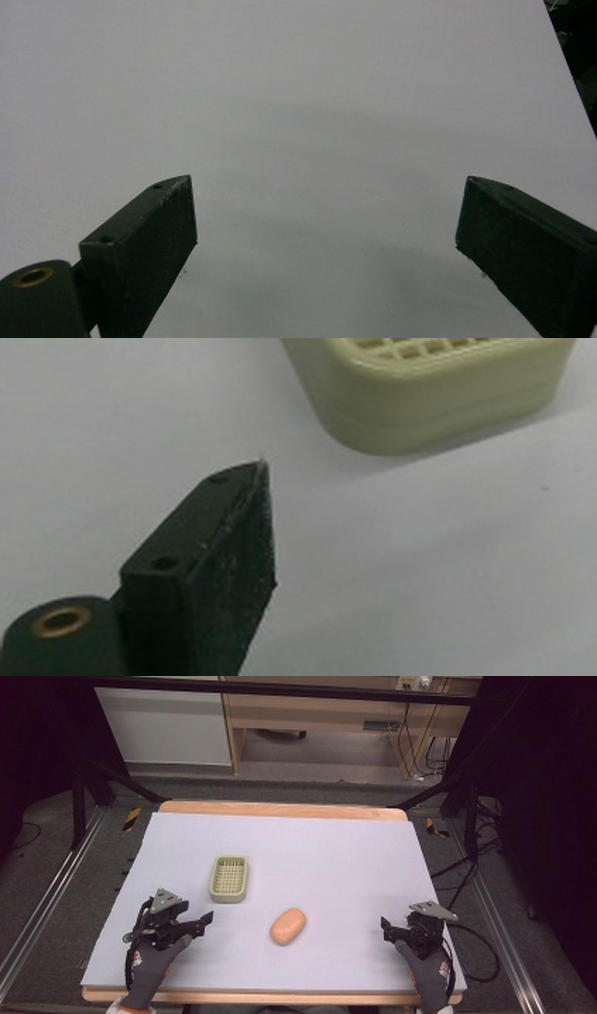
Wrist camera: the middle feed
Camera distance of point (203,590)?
About 0.074 m.
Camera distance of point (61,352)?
About 0.194 m.
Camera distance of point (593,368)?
About 0.187 m.
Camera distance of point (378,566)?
About 0.152 m.
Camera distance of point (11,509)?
About 0.165 m.
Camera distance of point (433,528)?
About 0.158 m.
